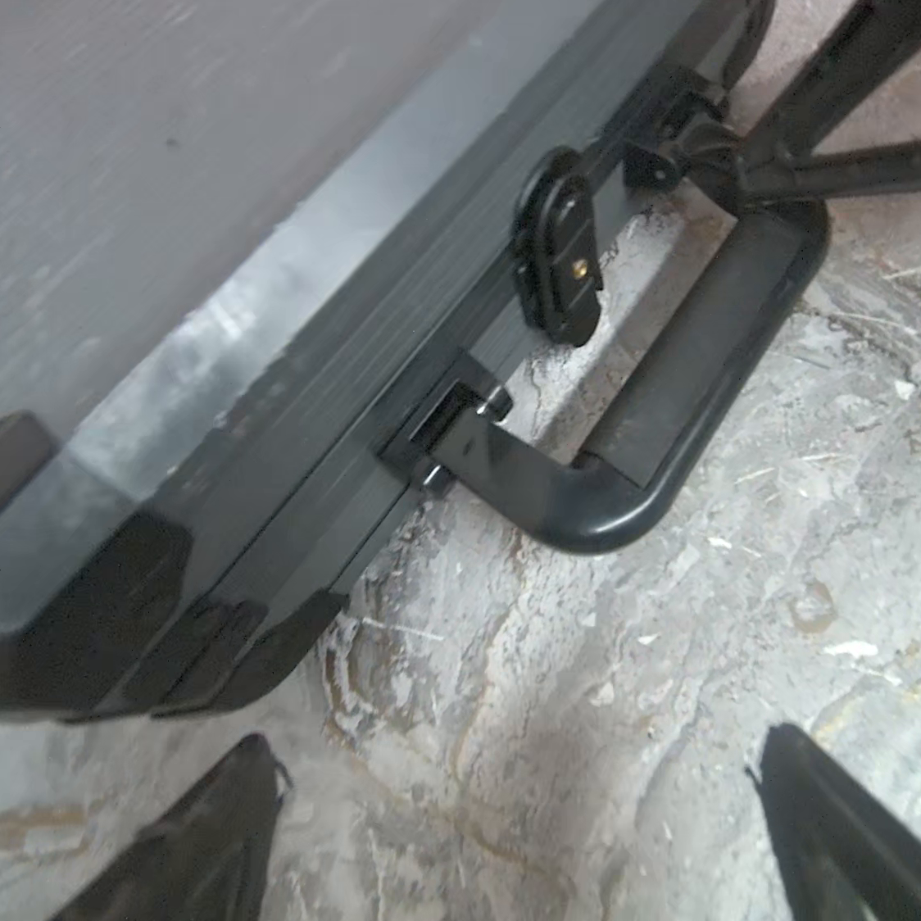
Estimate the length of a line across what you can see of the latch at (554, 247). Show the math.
Actual size: about 5.4 cm
Edges: (544, 163), (566, 345)
Apparent size = sqrt((566 - 544)^2 + (345 - 163)^2) = 183 px
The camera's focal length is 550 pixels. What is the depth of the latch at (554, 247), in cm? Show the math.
Distance from the camera = focal length * actual size / apparent size = 550 * 5.4 / 183 = 16.2 cm
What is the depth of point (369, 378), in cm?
12.6
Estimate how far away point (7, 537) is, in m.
0.087
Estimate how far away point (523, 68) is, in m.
0.123
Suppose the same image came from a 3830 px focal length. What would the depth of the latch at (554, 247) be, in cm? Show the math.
Distance from the camera = focal length * actual size / apparent size = 3830 * 5.4 / 183 = 113.0 cm
